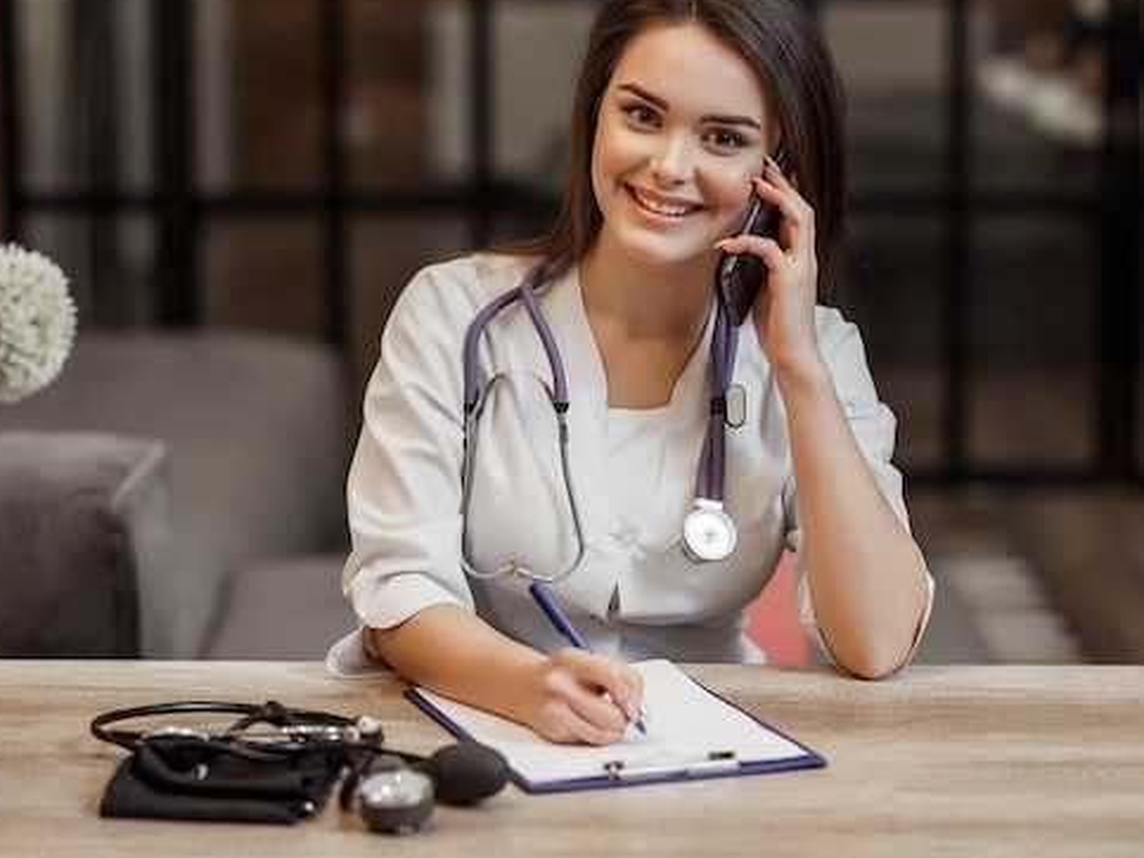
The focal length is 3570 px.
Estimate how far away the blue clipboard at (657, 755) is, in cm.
229.7
